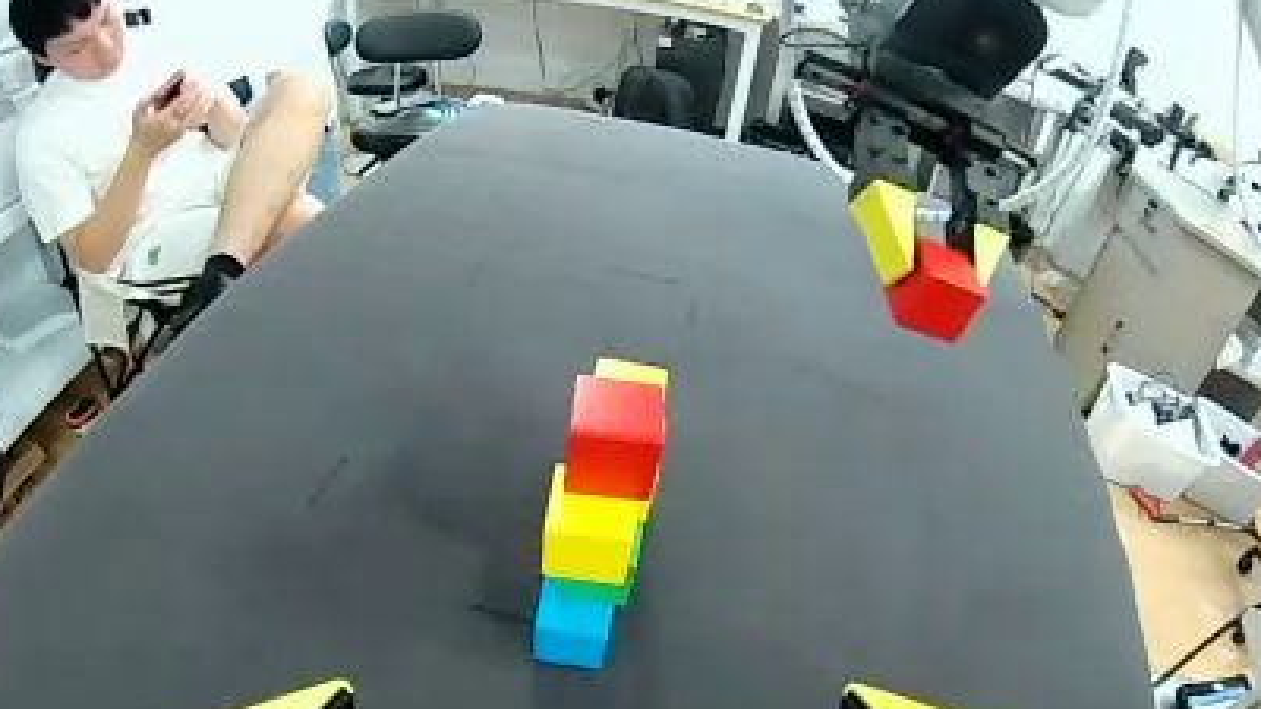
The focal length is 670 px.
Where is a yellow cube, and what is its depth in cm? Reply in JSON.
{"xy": [587, 530], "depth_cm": 22.0}
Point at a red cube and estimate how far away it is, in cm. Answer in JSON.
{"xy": [616, 439], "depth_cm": 21.1}
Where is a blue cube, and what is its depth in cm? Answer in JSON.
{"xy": [575, 625], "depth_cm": 26.0}
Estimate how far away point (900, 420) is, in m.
0.41
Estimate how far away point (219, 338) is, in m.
0.41
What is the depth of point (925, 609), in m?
0.31
